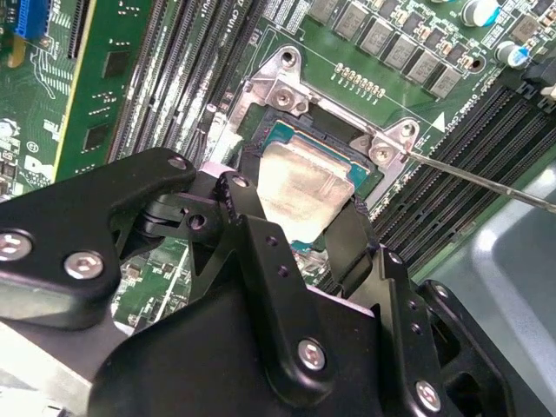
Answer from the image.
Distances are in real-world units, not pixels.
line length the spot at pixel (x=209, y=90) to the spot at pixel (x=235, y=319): 9.6 cm.
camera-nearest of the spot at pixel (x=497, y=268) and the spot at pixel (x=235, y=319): The spot at pixel (x=235, y=319).
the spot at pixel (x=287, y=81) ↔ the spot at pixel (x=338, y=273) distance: 7.6 cm.
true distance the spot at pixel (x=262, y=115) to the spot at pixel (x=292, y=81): 1.8 cm.
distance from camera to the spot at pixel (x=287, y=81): 13.0 cm.
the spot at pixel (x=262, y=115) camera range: 13.8 cm.
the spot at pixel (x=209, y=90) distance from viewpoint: 13.4 cm.
